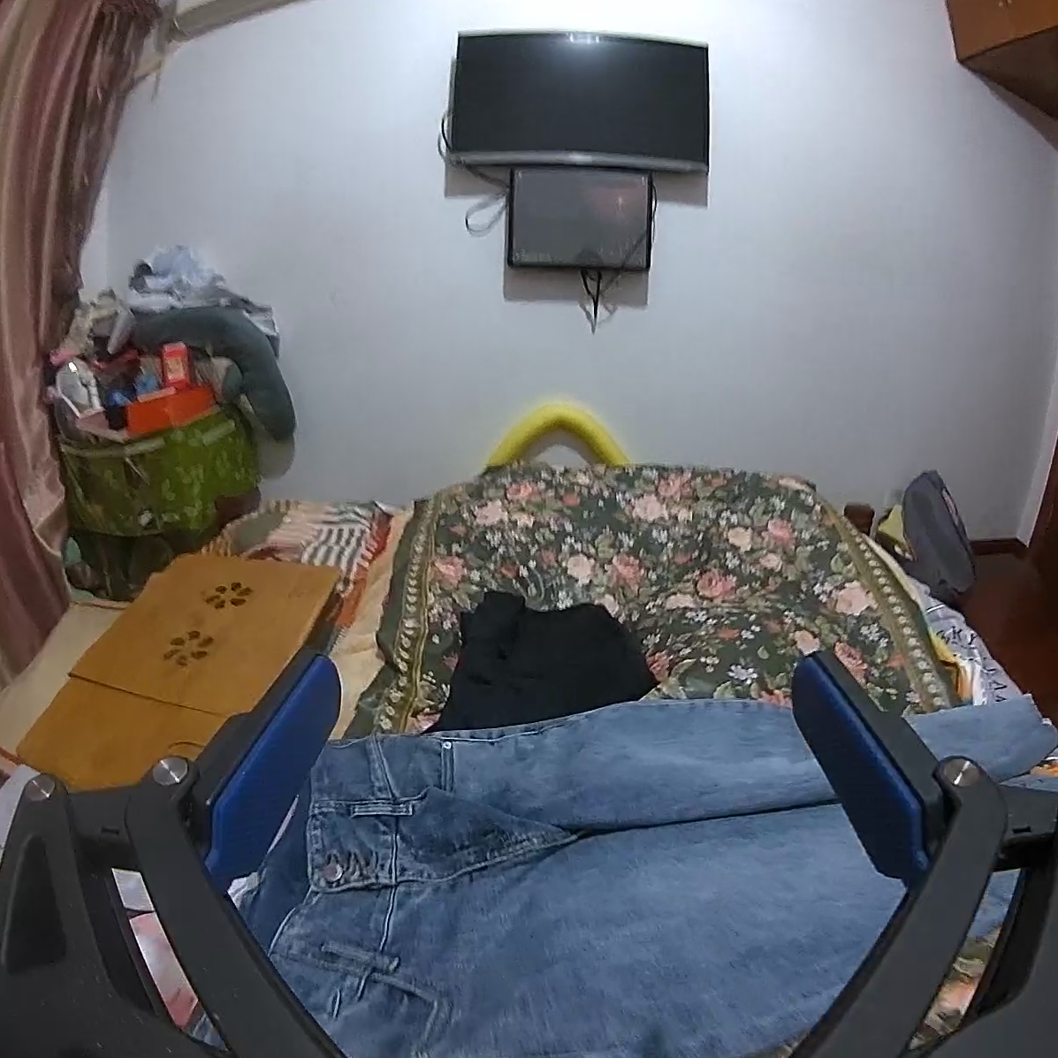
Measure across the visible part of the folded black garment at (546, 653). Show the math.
True span ≈ 20.5 cm
Edge pixels: (456, 664), (637, 643)
Span in the image = √((637 − 456)² + (664 − 643)²) = 182 px
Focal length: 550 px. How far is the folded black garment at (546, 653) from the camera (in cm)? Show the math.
Depth = focal length × true span / span in the image = 550 × 20.5 / 182 = 62.0 cm
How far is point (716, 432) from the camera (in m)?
1.689
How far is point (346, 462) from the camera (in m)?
1.672
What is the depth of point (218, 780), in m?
0.065
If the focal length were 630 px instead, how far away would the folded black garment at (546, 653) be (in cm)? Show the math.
Depth = focal length × true span / span in the image = 630 × 20.5 / 182 = 71.0 cm
